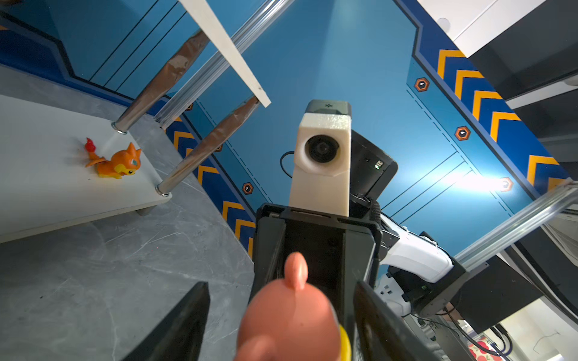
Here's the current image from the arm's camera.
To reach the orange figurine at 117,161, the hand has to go left.
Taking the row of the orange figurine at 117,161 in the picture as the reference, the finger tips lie below it.
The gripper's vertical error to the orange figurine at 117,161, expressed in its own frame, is 3.5 centimeters down.
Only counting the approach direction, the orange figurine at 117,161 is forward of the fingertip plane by 23.6 centimeters.
